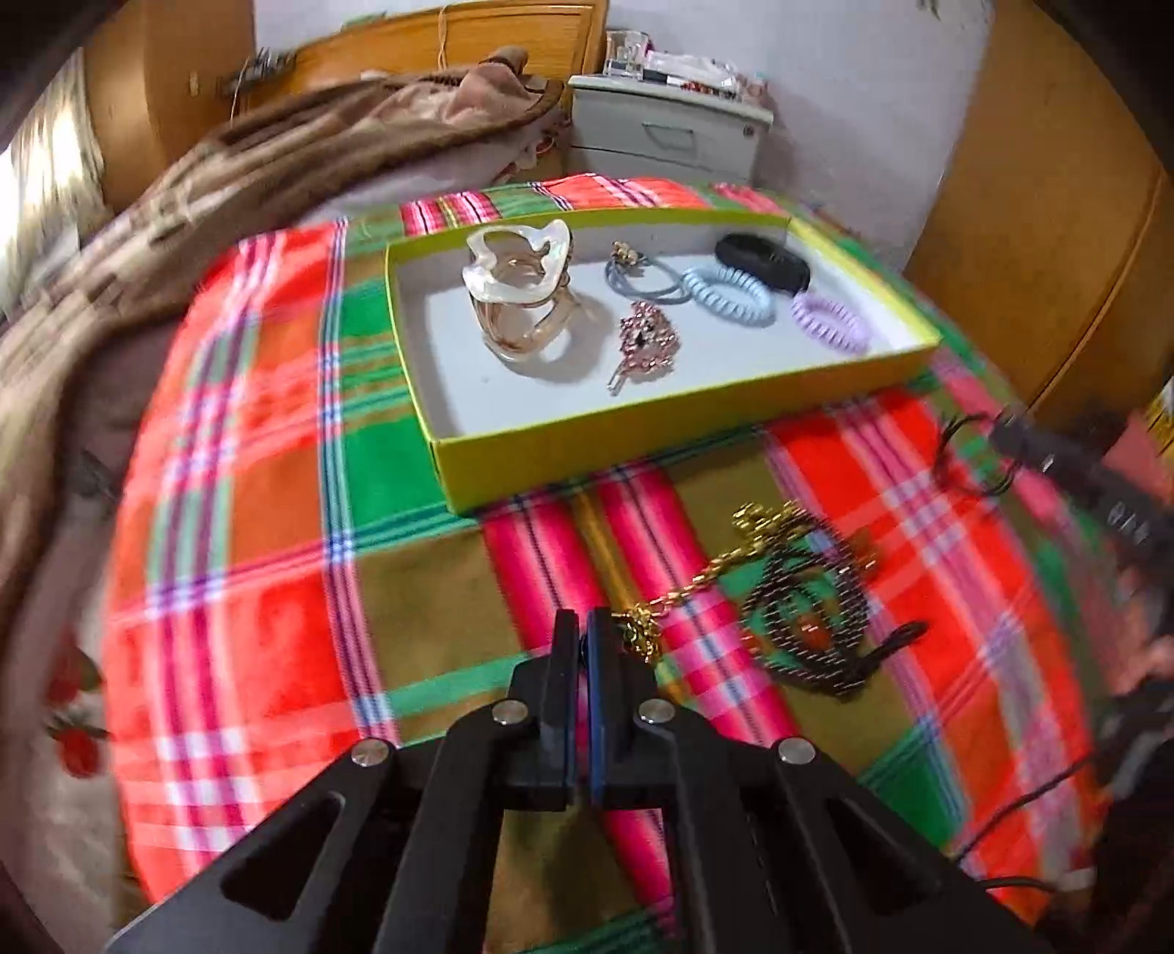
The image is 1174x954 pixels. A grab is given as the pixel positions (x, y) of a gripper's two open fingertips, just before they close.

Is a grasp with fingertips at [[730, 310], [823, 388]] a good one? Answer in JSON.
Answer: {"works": false, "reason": "finger_hits_object"}

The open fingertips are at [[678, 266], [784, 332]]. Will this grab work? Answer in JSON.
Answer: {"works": true}

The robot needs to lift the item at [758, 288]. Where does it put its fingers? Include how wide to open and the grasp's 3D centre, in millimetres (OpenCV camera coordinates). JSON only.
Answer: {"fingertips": [[680, 270], [763, 332]], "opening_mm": 67, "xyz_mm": [78, -114, 224]}

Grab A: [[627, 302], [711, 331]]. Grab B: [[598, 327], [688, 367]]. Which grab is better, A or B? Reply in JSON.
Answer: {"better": "B", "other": "slips"}

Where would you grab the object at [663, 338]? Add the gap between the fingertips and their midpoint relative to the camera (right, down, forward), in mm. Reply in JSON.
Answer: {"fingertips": [[597, 335], [688, 363]], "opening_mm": 43, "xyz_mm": [27, -69, 190]}

